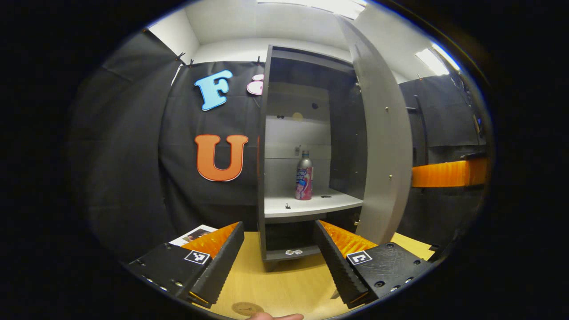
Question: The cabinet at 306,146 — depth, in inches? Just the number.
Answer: 25.0

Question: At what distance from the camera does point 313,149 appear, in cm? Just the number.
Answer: 64.2

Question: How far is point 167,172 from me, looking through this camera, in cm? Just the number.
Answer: 63.1

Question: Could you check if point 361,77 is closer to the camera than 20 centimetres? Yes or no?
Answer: No

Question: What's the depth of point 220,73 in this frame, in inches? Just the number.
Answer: 28.1

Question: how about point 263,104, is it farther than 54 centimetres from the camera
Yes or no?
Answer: No

